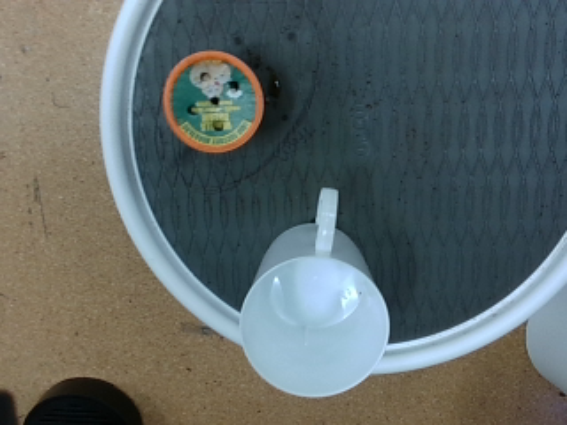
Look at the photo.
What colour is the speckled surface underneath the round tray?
Tan brown
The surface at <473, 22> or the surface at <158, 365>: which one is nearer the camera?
The surface at <473, 22>.
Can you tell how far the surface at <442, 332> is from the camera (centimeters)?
Its depth is about 34.5 cm.
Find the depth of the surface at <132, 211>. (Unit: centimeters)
The depth is 32.5 cm.
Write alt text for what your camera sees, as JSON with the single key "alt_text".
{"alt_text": "Overhead view of a white mug and an orange-rimmed pod on a round dark tray with a white rim"}
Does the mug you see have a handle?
Yes, the mug has a handle.
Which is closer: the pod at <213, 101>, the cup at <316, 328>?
Pretty sure it's the pod.
